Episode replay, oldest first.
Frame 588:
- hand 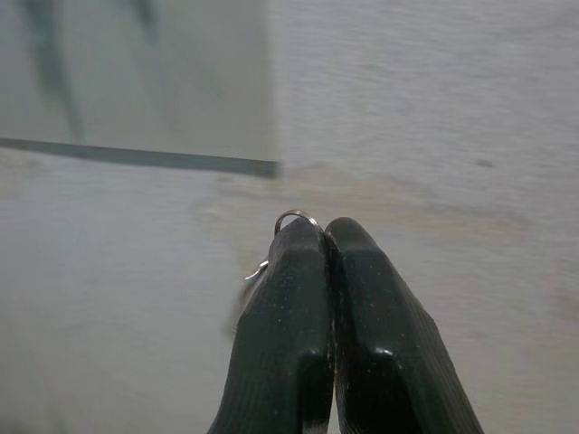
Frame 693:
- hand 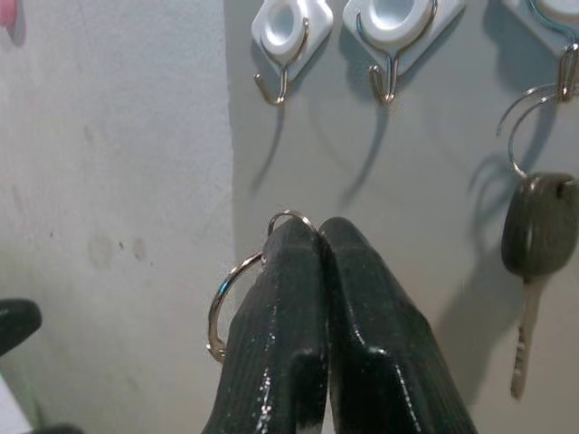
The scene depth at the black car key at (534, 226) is 10.2 centimetres.
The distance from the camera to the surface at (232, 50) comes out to 21.0 centimetres.
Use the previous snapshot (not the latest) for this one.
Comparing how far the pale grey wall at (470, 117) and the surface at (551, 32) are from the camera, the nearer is the surface at (551, 32).
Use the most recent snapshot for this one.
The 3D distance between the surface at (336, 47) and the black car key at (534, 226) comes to 10.8 centimetres.
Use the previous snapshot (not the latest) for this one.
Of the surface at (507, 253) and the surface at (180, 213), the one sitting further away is the surface at (180, 213).
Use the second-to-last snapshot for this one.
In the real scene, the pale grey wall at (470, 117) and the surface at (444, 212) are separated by 4.4 centimetres, point to point.
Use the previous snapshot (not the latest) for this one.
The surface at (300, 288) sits 6.5 centimetres from the camera.
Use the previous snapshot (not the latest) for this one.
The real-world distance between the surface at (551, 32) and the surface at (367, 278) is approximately 11.8 centimetres.
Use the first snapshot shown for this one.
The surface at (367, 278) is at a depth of 6.7 centimetres.
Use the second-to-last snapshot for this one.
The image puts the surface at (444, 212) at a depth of 16.8 centimetres.
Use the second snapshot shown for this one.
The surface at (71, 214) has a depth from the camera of 46.3 centimetres.
